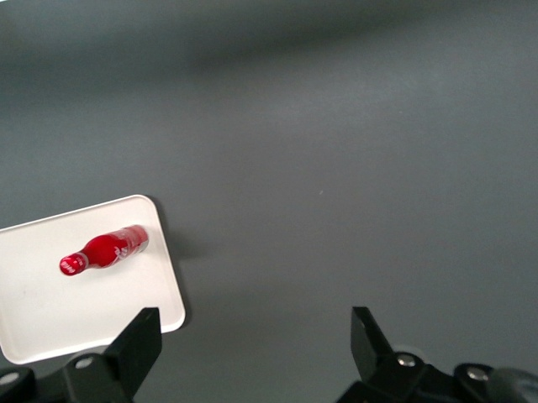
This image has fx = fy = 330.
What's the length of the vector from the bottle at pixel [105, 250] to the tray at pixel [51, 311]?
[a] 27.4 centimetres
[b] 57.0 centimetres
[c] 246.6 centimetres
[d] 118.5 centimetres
[a]
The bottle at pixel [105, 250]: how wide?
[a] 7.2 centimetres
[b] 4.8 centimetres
[b]
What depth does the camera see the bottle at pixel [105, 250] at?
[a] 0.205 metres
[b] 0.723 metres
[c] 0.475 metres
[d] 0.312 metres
[c]
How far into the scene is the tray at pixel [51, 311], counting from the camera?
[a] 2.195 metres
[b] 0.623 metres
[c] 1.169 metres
[b]
